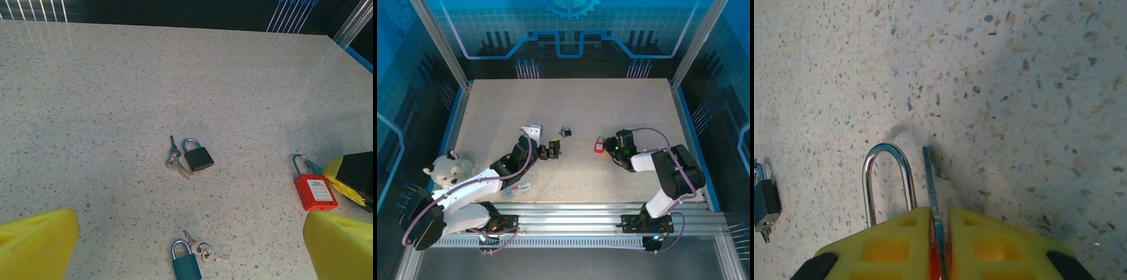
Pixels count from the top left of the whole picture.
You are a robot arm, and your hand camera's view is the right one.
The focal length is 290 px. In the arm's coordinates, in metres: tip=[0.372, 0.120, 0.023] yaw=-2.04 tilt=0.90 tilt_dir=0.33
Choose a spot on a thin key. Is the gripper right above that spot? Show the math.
Thin key: at (930, 183)
Going straight down, the gripper lands at: (962, 216)
Error right in the picture ≈ -0.007 m
Error up in the picture ≈ 0.011 m
Picture right, in the arm's axes = (cos(yaw), sin(yaw)) = (cos(-2.04), sin(-2.04)) = (-0.452, -0.892)
Picture up, in the arm's axes = (-sin(yaw), cos(yaw)) = (0.892, -0.452)
Move = error right * picture right + error up * picture up = -0.007 * (-0.452, -0.892) + 0.011 * (0.892, -0.452) = (0.013, 0.001) m
New position = tip + move = (0.372, 0.120) + (0.013, 0.001) = (0.385, 0.121) m
Distance to move = sqrt(0.013^2 + 0.001^2) = 0.013 m
Lined up (within 0.02 m)? 0.013 < 0.02, so yes
